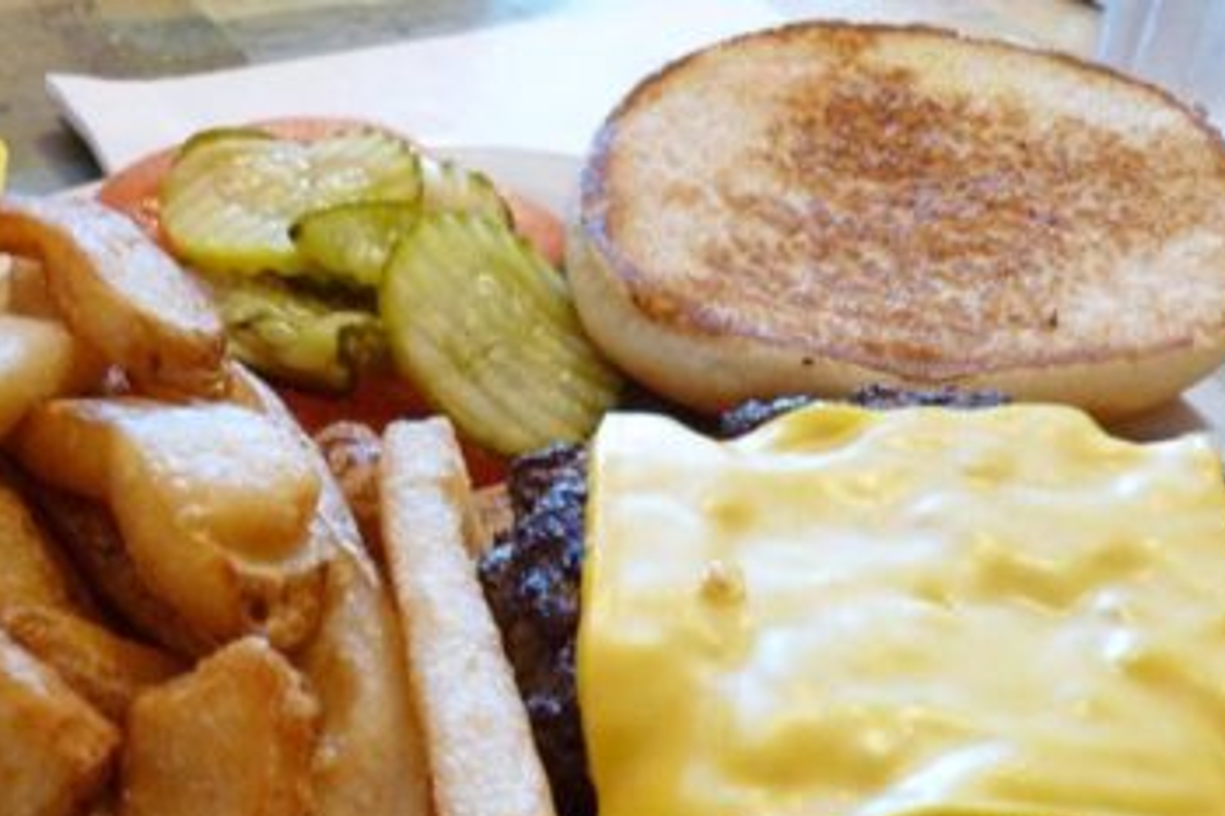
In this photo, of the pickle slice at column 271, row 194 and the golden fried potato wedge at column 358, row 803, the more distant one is the pickle slice.
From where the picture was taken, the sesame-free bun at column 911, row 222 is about 16.8 inches away.
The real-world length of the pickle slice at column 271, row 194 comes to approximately 1.7 inches.
